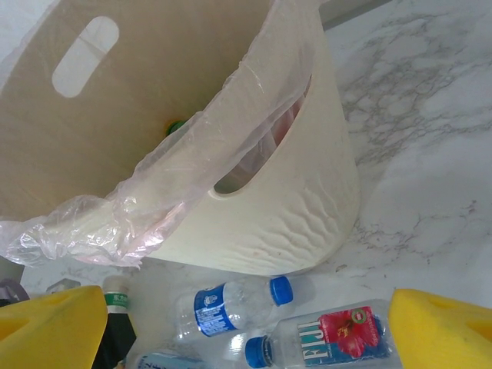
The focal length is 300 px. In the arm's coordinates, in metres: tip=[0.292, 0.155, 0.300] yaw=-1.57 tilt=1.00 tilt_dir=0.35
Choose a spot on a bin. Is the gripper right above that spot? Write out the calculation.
Bin: pixel (292, 215)
Spot straight below the gripper: (370, 331)
Error right in the image ≈ -0.022 m
Error up in the image ≈ 0.073 m
Image right, in the arm's axes = (cos(yaw), sin(yaw)) = (cos(-1.57), sin(-1.57)) = (0.001, -1.000)
Image up, in the arm's axes = (-sin(yaw), cos(yaw)) = (1.000, 0.001)
Move = error right × image right + error up × image up = -0.022 × (0.001, -1.000) + 0.073 × (1.000, 0.001) = (0.073, 0.022) m
New position = tip + move = (0.292, 0.155) + (0.073, 0.022) = (0.365, 0.177) m
Distance to move = √(0.073² + 0.022²) = 0.076 m
Lined up (within 0.02 m)? 0.076 ≥ 0.02, so no
